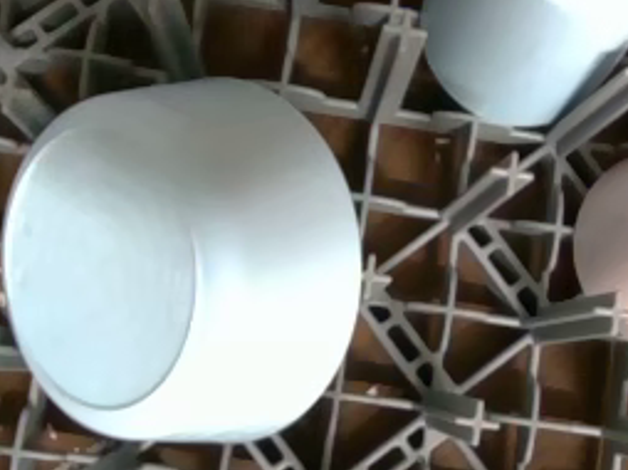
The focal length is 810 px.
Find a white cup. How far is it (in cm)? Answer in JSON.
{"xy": [181, 228], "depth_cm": 20.7}
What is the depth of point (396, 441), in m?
0.31
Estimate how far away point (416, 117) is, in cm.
32.1
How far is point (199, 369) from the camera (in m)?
0.21
